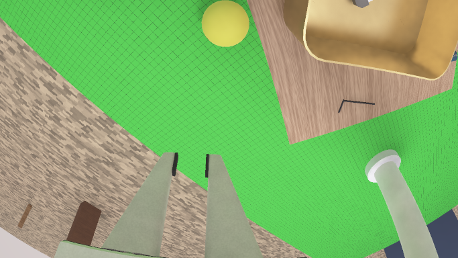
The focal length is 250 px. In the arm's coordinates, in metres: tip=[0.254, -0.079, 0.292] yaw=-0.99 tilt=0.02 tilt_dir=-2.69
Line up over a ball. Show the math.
Ball: at (225, 23)
Spot straight below the gripper: (206, 34)
Gap right in the image ~ 0.022 m
Gap up in the image ~ 0.031 m
Image right, in the arm's axes = (cos(yaw), sin(yaw)) = (cos(-0.99), sin(-0.99)) = (0.549, -0.836)
Image up, in the arm's axes = (-sin(yaw), cos(yaw)) = (0.836, 0.549)
Move = gap right * image right + gap up * image up = 0.022 * (0.549, -0.836) + 0.031 * (0.836, 0.549) = (0.038, -0.001) m
Target = tip + move = (0.254, -0.079) + (0.038, -0.001) = (0.292, -0.080) m
Length of the move = sqrt(0.038**2 + (-0.001)**2) = 0.038 m
Lined up before the move (within 0.02 m)? 0.038 >= 0.02, so no
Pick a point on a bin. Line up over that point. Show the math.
Bin: at (395, 17)
Spot straight below the gripper: (206, 34)
Gap right in the image ~ 0.280 m
Gap up in the image ~ 0.062 m
Image right, in the arm's axes = (cos(yaw), sin(yaw)) = (cos(-0.99), sin(-0.99)) = (0.549, -0.836)
Image up, in the arm's axes = (-sin(yaw), cos(yaw)) = (0.836, 0.549)
Move = gap right * image right + gap up * image up = 0.280 * (0.549, -0.836) + 0.062 * (0.836, 0.549) = (0.206, -0.200) m
Target = tip + move = (0.254, -0.079) + (0.206, -0.200) = (0.460, -0.279) m
Length of the move = sqrt(0.206**2 + (-0.200)**2) = 0.287 m
Lined up before the move (within 0.02 m)? 0.287 >= 0.02, so no
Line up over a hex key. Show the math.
Hex key: at (353, 101)
Spot straight below the gripper: (206, 34)
Gap right in the image ~ 0.249 m
Gap up in the image ~ -0.092 m
Image right, in the arm's axes = (cos(yaw), sin(yaw)) = (cos(-0.99), sin(-0.99)) = (0.549, -0.836)
Image up, in the arm's axes = (-sin(yaw), cos(yaw)) = (0.836, 0.549)
Move = gap right * image right + gap up * image up = 0.249 * (0.549, -0.836) + (-0.092) * (0.836, 0.549) = (0.060, -0.259) m
Target = tip + move = (0.254, -0.079) + (0.060, -0.259) = (0.314, -0.338) m
Length of the move = sqrt(0.060**2 + (-0.259)**2) = 0.266 m
Lined up before the move (within 0.02 m)? 0.266 >= 0.02, so no
